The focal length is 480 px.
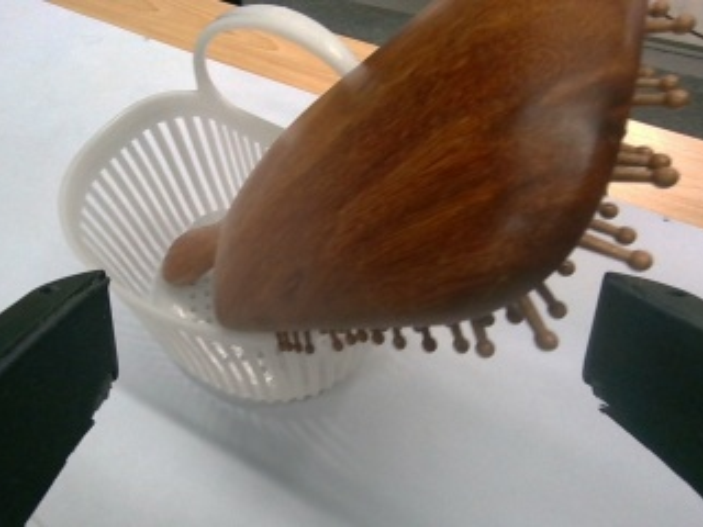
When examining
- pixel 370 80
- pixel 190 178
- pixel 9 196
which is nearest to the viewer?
pixel 370 80

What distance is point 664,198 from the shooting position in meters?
0.313

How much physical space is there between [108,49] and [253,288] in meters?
0.367

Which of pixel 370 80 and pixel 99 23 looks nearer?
pixel 370 80

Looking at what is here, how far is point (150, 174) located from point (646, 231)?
10.79 inches

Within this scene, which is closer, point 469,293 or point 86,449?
point 469,293

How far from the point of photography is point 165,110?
21.4cm

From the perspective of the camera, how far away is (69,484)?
206 millimetres

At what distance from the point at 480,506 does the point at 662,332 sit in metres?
0.156

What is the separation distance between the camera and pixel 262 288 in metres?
0.116

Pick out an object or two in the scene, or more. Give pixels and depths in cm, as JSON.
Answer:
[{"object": "brown wooden hairbrush", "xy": [433, 165], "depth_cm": 7.1}, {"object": "white slatted basket", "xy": [126, 165], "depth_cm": 21.6}]

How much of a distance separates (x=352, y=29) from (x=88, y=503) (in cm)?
148.5

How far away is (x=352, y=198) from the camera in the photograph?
8.8 centimetres

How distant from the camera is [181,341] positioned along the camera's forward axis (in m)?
0.179

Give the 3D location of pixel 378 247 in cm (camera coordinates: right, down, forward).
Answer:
(0.4, -0.3, 7.8)

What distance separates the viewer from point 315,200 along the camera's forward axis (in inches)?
4.01

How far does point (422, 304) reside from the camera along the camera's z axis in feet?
0.234

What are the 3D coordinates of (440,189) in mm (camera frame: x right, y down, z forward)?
(12, -10, 68)
